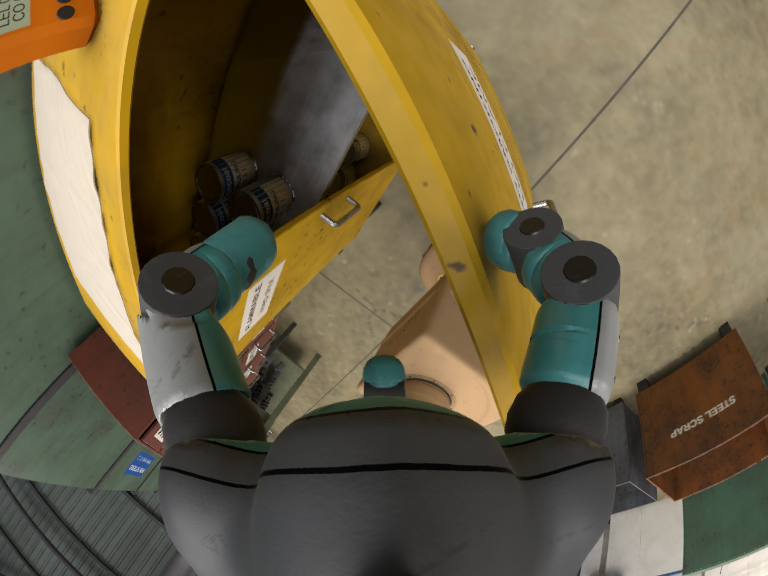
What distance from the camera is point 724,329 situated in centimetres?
96.6

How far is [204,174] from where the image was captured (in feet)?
2.010

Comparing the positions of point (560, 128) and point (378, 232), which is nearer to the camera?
point (560, 128)

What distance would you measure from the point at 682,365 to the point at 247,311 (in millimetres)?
2359

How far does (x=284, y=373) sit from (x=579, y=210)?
99.44 inches

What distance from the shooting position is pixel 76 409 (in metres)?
0.709

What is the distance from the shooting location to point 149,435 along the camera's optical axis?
2.102 ft

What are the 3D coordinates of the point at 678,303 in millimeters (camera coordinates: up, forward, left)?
(-84, 1109, -1604)

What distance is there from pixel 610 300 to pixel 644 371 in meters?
2.172

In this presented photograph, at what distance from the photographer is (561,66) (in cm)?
84.6

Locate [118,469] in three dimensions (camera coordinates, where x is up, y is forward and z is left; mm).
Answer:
(-1279, 1287, 1871)

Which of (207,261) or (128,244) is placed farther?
(128,244)

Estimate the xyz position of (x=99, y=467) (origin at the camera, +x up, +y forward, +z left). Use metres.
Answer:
(-1.073, 1.017, 1.701)

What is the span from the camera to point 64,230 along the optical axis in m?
0.324

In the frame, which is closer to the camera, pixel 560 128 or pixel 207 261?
pixel 207 261

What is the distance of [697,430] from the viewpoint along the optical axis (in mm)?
839

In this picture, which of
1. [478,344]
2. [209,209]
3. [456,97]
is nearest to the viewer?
[478,344]

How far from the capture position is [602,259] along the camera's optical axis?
0.215ft

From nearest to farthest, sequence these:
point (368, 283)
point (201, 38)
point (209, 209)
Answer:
point (201, 38) < point (209, 209) < point (368, 283)

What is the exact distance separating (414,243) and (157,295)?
157.2cm

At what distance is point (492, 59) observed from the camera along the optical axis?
0.946 m

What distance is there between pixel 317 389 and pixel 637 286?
9.376 feet

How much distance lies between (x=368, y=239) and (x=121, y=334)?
1.381 metres
